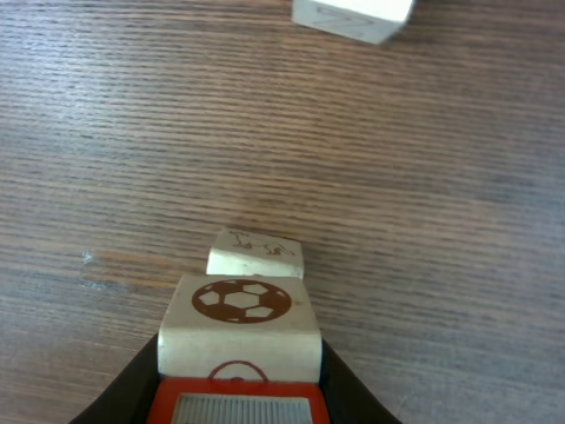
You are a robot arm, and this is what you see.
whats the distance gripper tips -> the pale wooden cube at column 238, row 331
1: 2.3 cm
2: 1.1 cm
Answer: 1: 2.3 cm
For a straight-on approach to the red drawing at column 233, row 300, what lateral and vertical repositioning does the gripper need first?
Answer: Left 0.1 cm and up 1.6 cm
